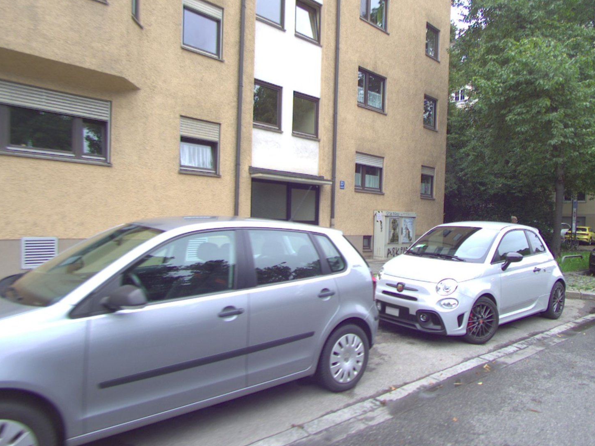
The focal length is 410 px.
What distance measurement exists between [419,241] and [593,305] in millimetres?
4092

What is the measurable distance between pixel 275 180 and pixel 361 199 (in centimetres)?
364

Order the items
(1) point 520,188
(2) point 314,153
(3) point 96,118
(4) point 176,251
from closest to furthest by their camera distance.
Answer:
(4) point 176,251, (3) point 96,118, (2) point 314,153, (1) point 520,188

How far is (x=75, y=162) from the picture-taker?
27.2ft

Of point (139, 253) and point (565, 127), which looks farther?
point (565, 127)

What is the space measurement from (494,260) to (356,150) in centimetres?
890

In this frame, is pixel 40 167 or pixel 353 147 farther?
pixel 353 147

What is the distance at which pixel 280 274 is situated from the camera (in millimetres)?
4068

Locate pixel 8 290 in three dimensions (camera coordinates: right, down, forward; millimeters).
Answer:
(-1808, 406, 2687)

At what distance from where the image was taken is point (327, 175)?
1269 cm

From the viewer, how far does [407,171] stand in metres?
15.5

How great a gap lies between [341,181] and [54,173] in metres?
7.84

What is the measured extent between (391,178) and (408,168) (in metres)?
1.12

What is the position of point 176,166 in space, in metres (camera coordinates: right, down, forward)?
(-2.75, -1.24, 9.61)

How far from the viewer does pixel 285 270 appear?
407cm

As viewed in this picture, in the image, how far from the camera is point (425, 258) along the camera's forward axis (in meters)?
5.53

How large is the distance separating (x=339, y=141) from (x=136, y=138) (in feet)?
20.6

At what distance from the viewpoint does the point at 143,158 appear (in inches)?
360

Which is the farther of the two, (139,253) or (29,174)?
(29,174)

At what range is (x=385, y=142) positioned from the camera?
14.5m

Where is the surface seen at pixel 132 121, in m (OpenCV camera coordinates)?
(-3.48, -2.06, 8.97)

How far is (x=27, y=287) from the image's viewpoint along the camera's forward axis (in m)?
2.72

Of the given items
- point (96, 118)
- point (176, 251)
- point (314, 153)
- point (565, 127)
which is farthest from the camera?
point (314, 153)
